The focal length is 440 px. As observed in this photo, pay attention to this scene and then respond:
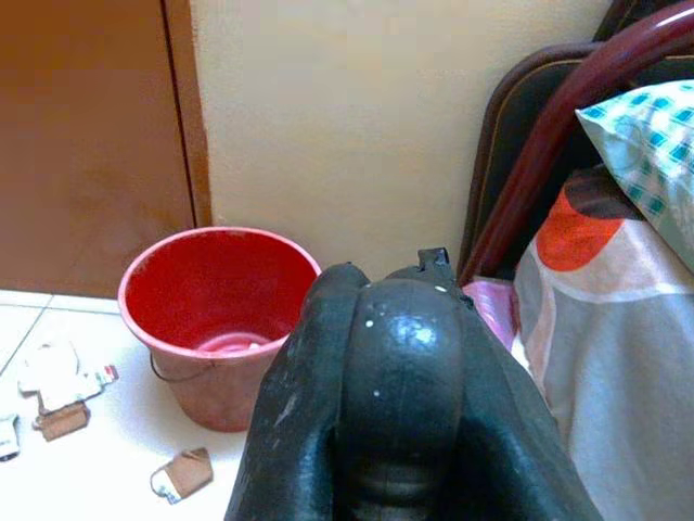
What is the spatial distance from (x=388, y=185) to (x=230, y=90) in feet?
0.912

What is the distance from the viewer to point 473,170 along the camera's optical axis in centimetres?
66.9

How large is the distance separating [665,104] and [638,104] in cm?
2.5

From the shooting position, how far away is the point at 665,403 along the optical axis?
0.362m

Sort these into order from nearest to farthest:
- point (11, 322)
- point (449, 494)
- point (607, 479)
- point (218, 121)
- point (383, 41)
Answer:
point (449, 494) → point (607, 479) → point (383, 41) → point (218, 121) → point (11, 322)

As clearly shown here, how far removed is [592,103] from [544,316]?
0.248 metres

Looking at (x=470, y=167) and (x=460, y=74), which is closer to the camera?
(x=460, y=74)

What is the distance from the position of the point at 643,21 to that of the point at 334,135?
0.392 m

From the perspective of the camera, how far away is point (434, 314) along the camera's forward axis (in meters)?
0.061

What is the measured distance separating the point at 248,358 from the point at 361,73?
42.0 centimetres

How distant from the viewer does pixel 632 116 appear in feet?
1.455

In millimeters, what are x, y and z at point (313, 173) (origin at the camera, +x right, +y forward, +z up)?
(-55, 711, 131)

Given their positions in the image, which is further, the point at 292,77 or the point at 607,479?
the point at 292,77

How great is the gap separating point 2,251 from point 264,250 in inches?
21.34

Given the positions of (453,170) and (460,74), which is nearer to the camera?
(460,74)

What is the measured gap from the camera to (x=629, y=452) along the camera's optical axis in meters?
0.382

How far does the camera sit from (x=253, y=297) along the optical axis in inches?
32.08

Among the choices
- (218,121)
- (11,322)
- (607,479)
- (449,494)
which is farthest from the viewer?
(11,322)

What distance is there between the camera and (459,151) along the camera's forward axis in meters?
0.665

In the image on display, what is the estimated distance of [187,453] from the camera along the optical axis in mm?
722

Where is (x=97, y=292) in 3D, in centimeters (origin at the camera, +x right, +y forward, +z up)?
(-52.4, 91.4, -8.0)

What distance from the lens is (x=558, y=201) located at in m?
0.530

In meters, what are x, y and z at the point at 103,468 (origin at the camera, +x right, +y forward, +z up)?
(-0.392, 0.701, -0.343)
